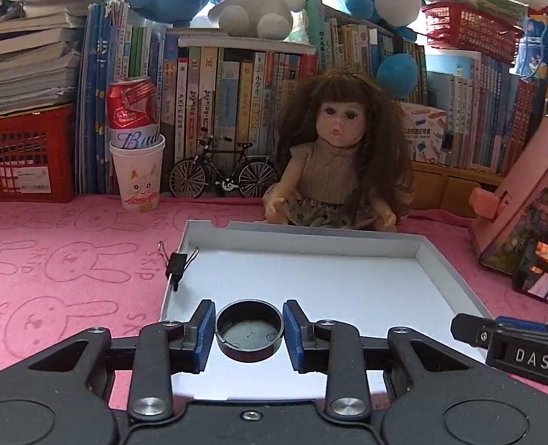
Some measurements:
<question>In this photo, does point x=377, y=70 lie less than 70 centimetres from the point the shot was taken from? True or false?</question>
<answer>true</answer>
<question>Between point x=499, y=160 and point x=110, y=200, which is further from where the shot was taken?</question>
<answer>point x=499, y=160</answer>
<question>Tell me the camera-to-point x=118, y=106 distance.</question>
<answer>approx. 36.8 centimetres</answer>
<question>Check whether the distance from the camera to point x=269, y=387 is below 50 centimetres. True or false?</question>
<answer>true</answer>
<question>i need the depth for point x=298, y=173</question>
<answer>approx. 46.0 centimetres</answer>
